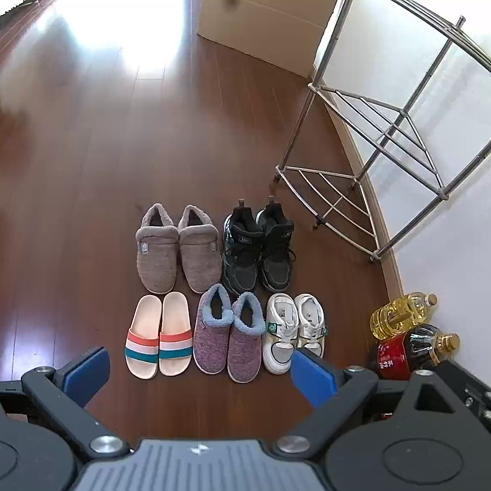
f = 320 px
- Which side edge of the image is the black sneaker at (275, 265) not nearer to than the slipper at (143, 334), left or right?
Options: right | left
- left
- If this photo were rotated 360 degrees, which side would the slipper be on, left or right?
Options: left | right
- left
